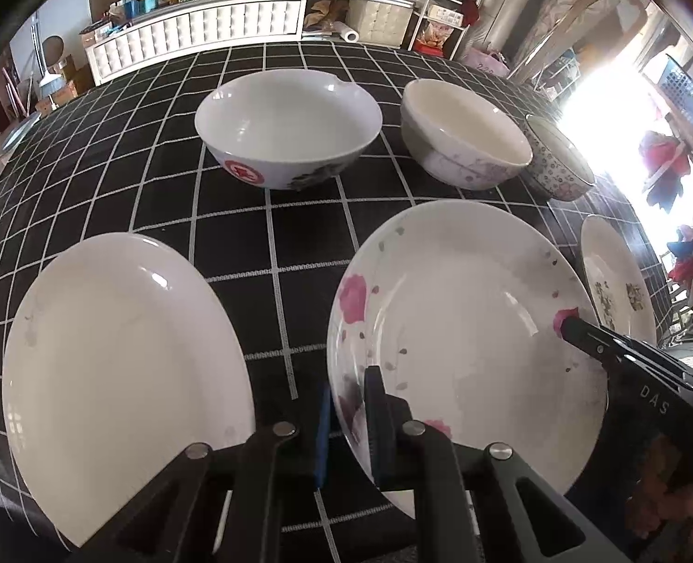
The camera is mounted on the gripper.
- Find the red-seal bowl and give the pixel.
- column 288, row 127
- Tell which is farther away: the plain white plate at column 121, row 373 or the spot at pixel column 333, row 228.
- The spot at pixel column 333, row 228.
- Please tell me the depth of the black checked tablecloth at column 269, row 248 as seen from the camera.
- 16.6 cm.
